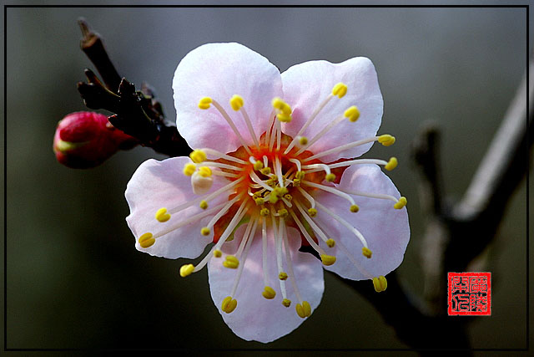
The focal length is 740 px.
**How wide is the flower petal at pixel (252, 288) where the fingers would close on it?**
Around 1.0 cm

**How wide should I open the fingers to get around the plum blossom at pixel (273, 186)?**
Around 2.5 cm

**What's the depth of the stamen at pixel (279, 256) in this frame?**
Around 6.5 cm

